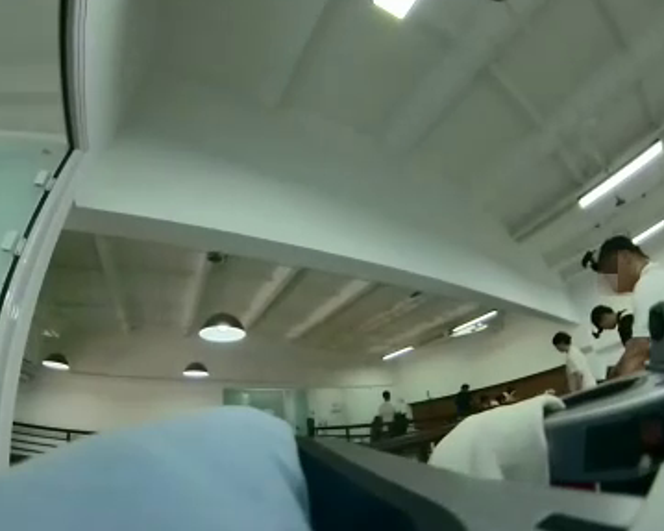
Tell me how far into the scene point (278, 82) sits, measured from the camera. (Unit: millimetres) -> 2285
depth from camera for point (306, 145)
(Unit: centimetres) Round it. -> 248
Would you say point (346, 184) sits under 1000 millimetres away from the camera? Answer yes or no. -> No
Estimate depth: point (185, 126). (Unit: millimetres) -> 1856
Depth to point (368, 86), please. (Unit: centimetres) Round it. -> 257
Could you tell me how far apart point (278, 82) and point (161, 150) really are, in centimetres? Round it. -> 127
